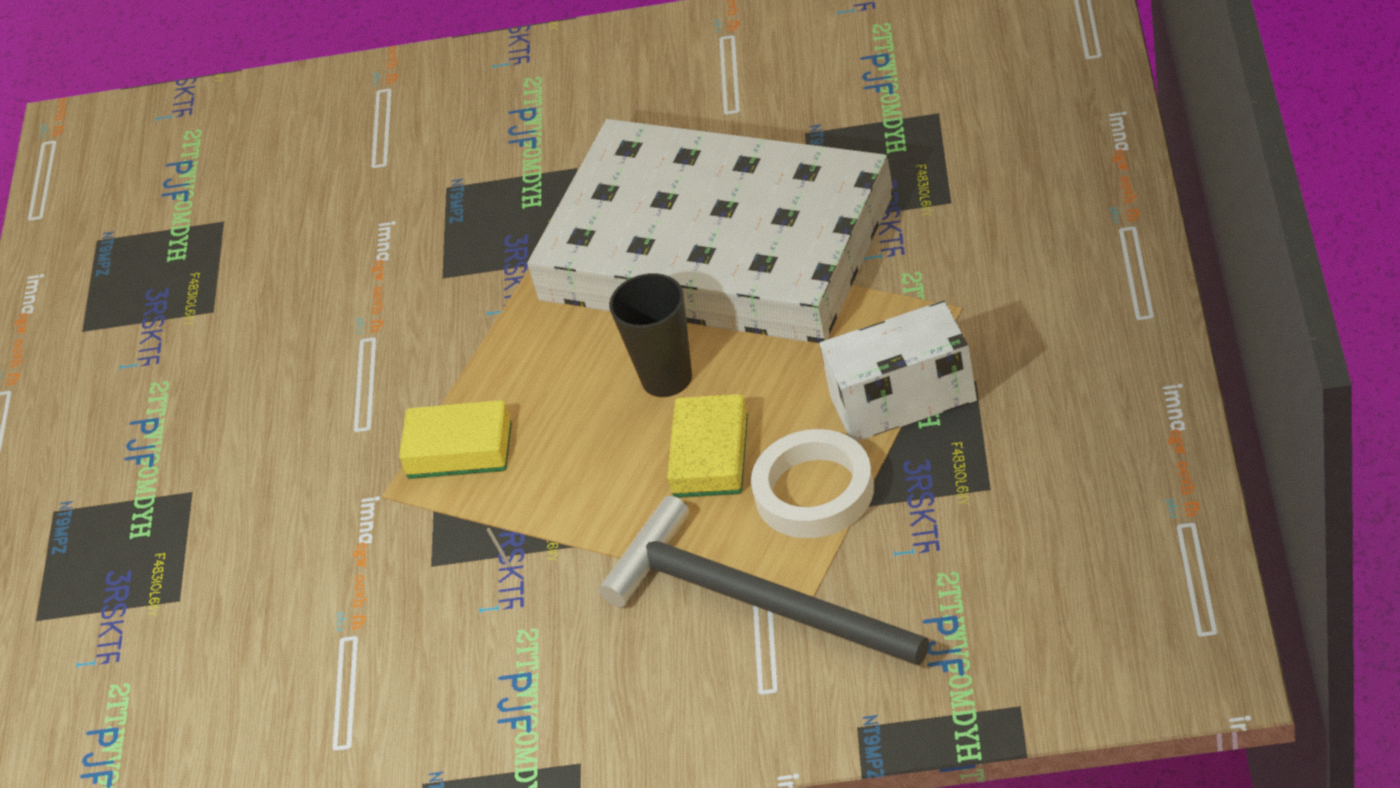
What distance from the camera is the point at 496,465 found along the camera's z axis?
8.555ft

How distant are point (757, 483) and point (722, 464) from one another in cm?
3.8

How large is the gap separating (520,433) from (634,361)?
128 millimetres

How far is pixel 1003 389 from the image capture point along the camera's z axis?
101.59 inches

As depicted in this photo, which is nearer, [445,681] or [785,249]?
[445,681]

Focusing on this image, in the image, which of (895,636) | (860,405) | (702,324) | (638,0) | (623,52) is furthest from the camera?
(638,0)

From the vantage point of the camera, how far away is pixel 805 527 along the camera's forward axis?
2.49 metres

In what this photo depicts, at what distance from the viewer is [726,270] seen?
266.7 cm

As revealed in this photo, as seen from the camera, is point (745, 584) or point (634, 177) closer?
point (745, 584)

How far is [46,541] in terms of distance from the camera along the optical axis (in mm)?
2656

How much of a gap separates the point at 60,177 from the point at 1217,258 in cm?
120.8

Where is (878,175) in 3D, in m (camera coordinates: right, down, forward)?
(0.170, -0.208, 2.722)

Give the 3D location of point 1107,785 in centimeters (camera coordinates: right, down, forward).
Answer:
(46.3, 44.5, 325.0)

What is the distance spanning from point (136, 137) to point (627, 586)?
893mm

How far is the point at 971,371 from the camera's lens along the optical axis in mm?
2545

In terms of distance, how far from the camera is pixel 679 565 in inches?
97.37

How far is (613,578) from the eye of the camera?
247.1cm
